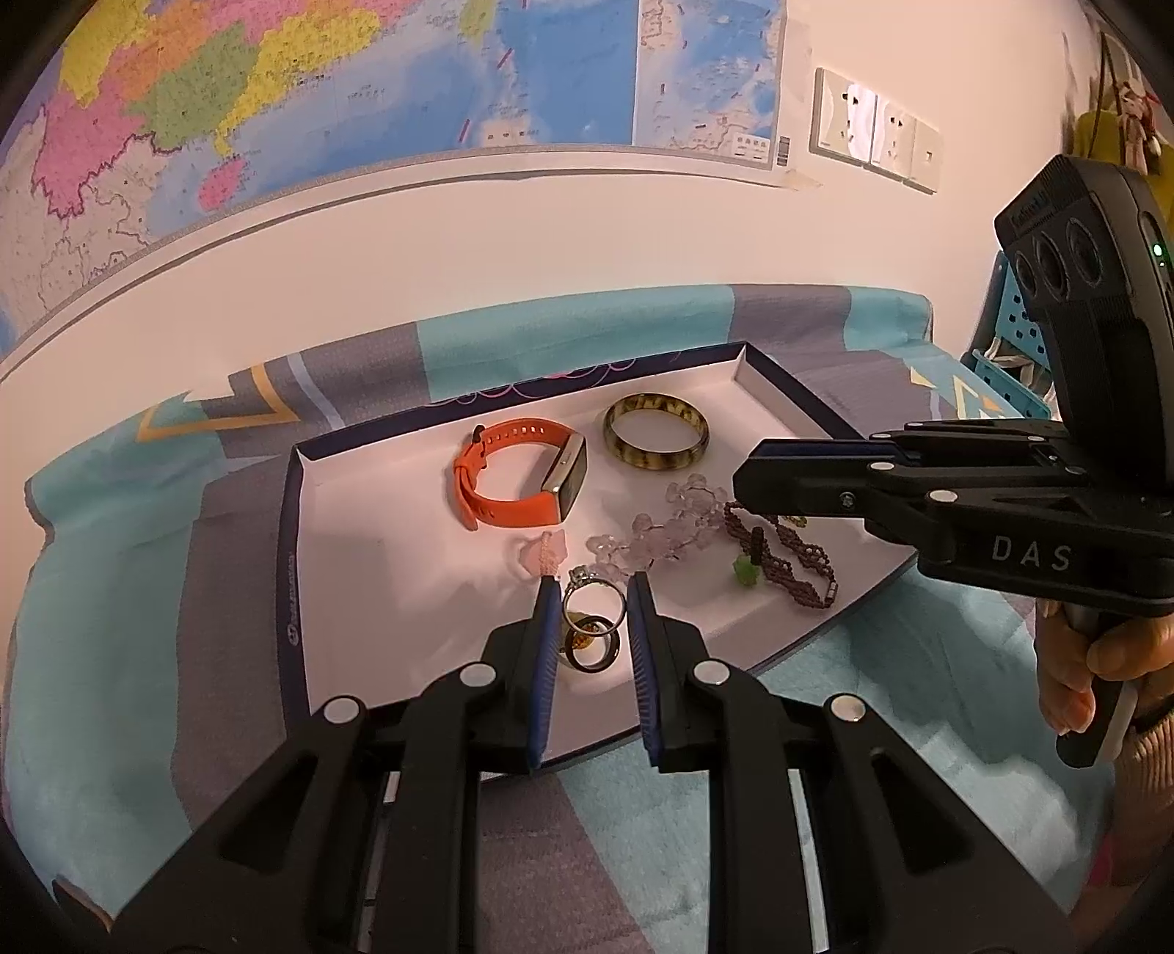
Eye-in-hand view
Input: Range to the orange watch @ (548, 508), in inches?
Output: 8.0 in
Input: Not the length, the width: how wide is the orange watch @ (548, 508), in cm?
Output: 6.3 cm
